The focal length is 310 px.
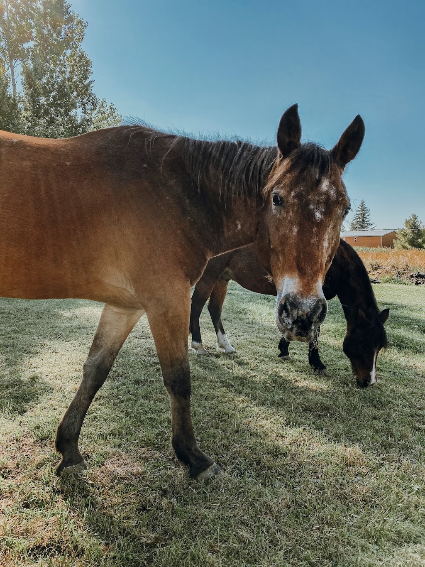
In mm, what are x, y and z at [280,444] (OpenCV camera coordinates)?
(556, 1317, 2520)

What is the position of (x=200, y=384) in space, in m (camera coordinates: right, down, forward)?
(-0.14, 1.19, 3.63)

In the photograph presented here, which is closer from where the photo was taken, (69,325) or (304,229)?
(304,229)

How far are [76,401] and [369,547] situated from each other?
204 centimetres

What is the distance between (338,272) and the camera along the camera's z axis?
401 centimetres

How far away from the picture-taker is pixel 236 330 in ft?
20.1

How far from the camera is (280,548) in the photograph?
1.61 meters

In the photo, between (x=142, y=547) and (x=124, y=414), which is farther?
(x=124, y=414)

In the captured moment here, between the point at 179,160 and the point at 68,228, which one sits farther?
the point at 179,160

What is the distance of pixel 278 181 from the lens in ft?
6.19

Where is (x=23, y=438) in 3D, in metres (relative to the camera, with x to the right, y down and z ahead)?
(-1.51, 1.23, 2.45)

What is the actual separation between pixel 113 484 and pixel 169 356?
92 cm

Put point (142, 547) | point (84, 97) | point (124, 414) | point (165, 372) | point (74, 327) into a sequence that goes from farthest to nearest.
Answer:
point (84, 97), point (74, 327), point (124, 414), point (165, 372), point (142, 547)

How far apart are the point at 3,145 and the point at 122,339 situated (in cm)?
150

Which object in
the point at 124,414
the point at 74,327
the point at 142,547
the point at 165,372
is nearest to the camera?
the point at 142,547

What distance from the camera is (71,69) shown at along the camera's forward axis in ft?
56.1

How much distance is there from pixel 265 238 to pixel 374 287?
1211cm

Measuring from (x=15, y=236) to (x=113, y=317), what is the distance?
922 millimetres

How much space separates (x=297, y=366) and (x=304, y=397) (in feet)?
3.20

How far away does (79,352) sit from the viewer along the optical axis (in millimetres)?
4414

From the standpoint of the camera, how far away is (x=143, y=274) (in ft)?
6.41

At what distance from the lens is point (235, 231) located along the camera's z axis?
2.29 m

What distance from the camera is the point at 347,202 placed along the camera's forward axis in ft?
5.98
